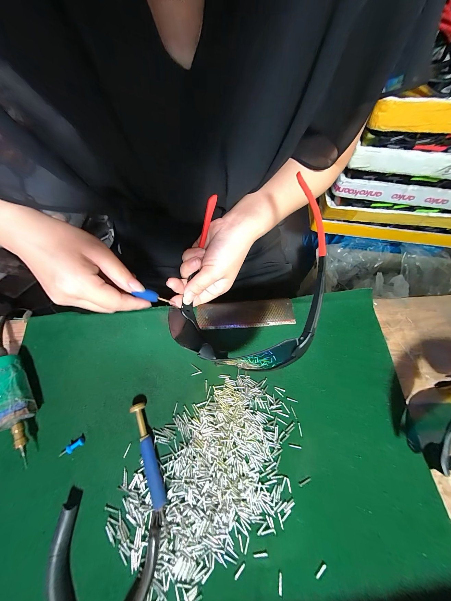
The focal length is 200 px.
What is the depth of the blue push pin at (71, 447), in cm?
18.9
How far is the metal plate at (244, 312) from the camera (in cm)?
24.6
